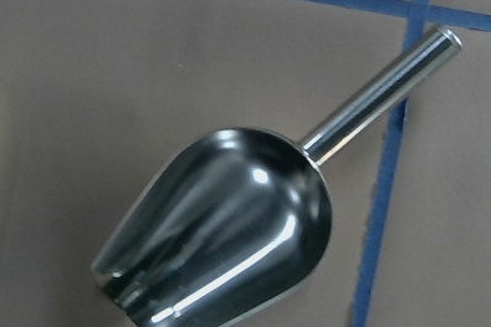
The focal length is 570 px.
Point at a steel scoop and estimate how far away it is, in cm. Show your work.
Position in the image: (226, 230)
Opposite edges: (130, 317), (445, 28)
Apparent span = √((445 - 130)² + (317 - 28)²) = 427 px
True span ≈ 23.9 cm
Distance from the camera = focal length · true span / apparent span = 570 · 23.9 / 427 = 31.9 cm
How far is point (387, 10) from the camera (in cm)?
34.3
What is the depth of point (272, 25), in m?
0.345
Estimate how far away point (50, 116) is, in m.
0.350
